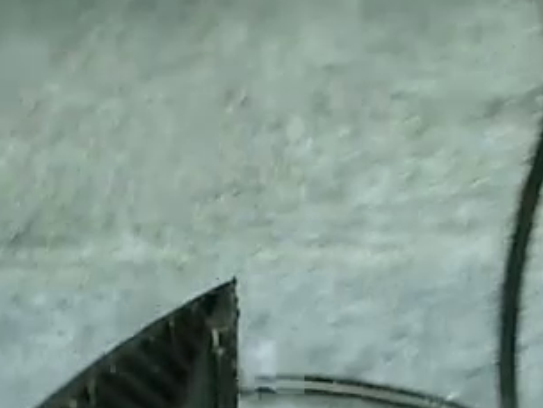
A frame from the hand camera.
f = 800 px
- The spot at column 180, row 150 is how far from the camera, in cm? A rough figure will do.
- The depth is 23 cm.
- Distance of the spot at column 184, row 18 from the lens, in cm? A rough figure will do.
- Approximately 23 cm.
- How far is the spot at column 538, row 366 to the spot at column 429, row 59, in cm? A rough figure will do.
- About 9 cm apart.
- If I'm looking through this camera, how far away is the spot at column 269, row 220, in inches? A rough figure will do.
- Its depth is about 9 in.
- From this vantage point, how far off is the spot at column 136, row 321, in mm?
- That's 240 mm.
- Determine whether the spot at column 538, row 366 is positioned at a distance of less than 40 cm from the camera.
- Yes.
